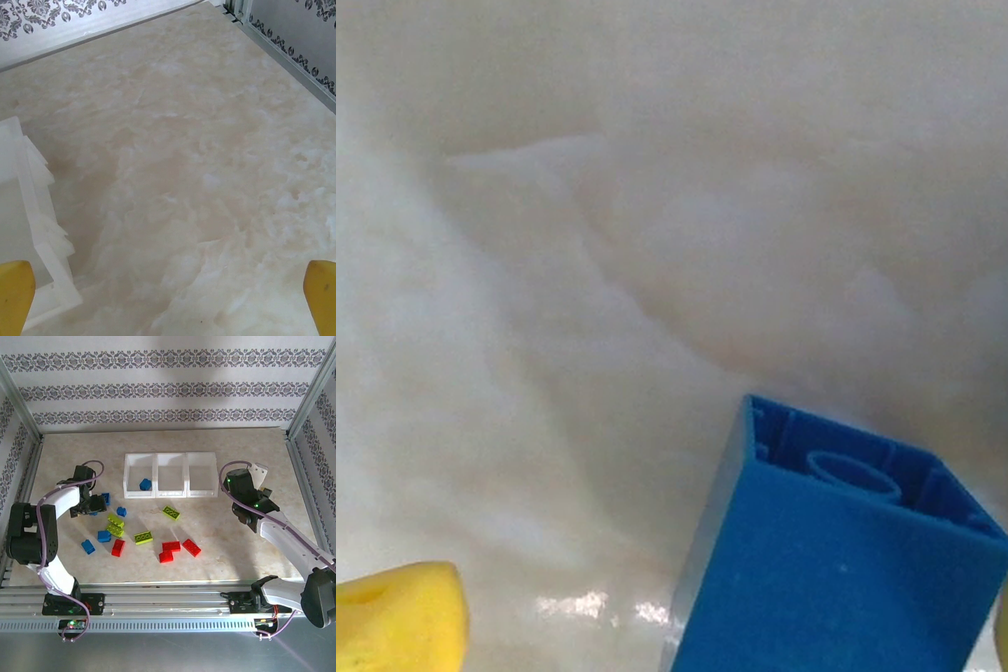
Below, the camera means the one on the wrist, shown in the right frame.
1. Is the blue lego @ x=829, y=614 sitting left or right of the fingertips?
Pretty sure it's right.
